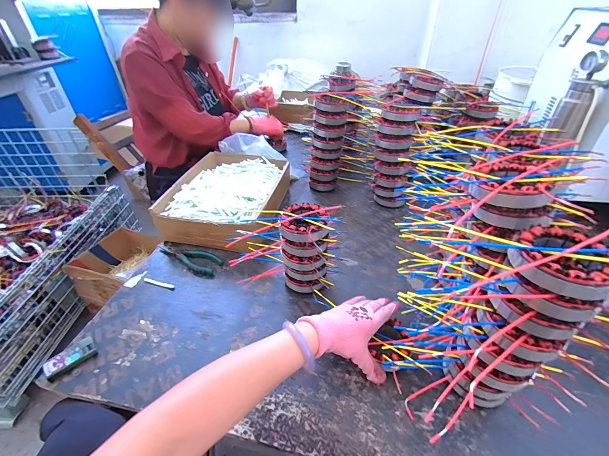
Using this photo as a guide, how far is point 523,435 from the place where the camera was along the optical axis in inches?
15.14

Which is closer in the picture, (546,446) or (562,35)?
(546,446)

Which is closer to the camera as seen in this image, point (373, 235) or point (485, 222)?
point (485, 222)

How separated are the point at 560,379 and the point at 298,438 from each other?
1.316ft

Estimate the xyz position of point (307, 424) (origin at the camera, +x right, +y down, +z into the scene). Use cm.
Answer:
(0.4, 26.6, 39.3)

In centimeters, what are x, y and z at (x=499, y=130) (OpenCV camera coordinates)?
(31.1, -15.6, 46.6)

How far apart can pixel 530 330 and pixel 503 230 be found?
0.12 meters

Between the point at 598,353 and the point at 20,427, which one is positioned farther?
the point at 20,427

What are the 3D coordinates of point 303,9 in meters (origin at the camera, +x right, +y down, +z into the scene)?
(-0.008, -1.271, 1.692)

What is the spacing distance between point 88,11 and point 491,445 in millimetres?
2525

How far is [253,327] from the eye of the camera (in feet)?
1.68

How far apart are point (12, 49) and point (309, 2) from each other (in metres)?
1.46

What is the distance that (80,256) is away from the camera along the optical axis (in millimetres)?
1051

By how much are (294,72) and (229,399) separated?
1.48m

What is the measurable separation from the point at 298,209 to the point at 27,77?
1700 mm

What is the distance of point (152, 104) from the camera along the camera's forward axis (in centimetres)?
87.6

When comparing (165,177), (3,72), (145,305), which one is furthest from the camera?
(3,72)

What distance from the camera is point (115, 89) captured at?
78.74 inches

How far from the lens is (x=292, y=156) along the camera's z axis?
1.08 meters

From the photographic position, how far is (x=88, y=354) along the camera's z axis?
46.6 cm

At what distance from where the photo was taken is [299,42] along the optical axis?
1.78 meters

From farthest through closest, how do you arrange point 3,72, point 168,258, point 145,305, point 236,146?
point 3,72 > point 236,146 > point 168,258 > point 145,305

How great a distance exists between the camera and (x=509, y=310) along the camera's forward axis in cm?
32.2
